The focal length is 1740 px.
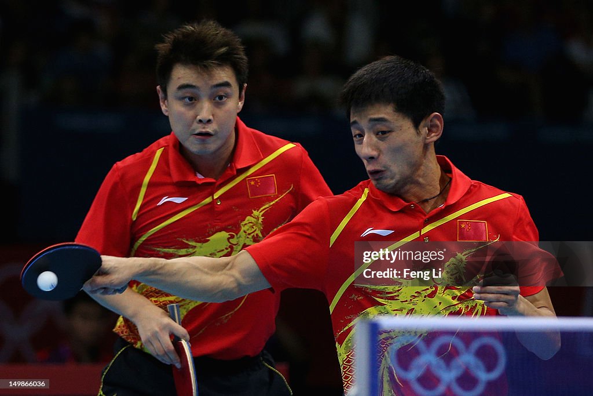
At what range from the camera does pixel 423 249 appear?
23.2ft

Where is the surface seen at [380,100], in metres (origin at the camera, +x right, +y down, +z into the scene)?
(0.34, -0.39, 7.04)

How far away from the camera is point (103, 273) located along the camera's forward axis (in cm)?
640

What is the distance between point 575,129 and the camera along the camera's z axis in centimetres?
1684

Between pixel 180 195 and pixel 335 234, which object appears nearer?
pixel 335 234

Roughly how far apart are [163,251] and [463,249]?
178 cm

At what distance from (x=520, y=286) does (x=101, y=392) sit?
2369mm

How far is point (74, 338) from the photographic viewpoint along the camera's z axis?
1320 cm

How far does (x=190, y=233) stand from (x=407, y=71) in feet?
4.94

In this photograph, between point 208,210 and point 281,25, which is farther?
point 281,25

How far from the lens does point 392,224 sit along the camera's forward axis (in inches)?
279

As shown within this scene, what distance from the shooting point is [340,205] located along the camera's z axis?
7098 mm

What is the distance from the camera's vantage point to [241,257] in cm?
688

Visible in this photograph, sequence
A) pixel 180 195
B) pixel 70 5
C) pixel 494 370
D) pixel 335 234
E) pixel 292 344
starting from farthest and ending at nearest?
pixel 70 5, pixel 292 344, pixel 180 195, pixel 335 234, pixel 494 370

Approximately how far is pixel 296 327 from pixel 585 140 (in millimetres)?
4231

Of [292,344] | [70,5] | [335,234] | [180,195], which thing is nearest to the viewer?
[335,234]

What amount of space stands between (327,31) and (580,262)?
10.7 m

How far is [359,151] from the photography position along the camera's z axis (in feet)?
22.9

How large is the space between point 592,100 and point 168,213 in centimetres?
1164

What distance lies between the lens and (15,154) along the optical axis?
1652 centimetres

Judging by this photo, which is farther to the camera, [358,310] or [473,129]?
[473,129]

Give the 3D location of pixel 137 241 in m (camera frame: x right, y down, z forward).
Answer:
(-0.76, 0.21, 8.31)

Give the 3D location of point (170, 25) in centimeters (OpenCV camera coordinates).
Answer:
(-134, -184, 1858)
